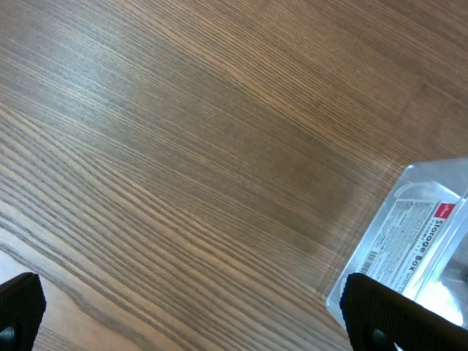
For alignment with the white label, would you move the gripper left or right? Right.
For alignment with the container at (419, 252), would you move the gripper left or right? Right.
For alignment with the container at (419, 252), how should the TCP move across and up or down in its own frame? Right 15.7 centimetres, down 7.2 centimetres.
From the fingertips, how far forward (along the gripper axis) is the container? Approx. 10.3 centimetres.
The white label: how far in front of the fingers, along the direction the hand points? Approx. 13.3 centimetres.
